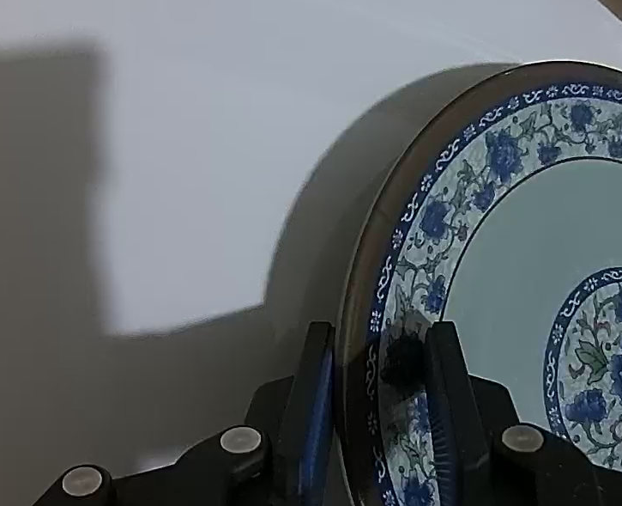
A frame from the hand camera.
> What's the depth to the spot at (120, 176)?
5.3 inches
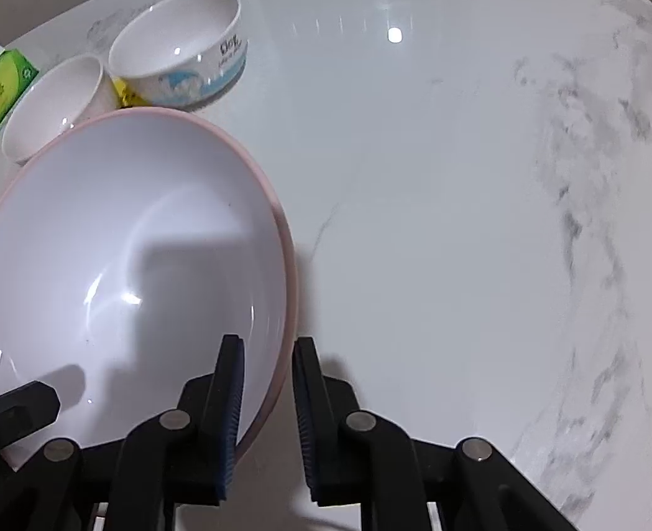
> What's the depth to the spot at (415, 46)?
10.7 inches
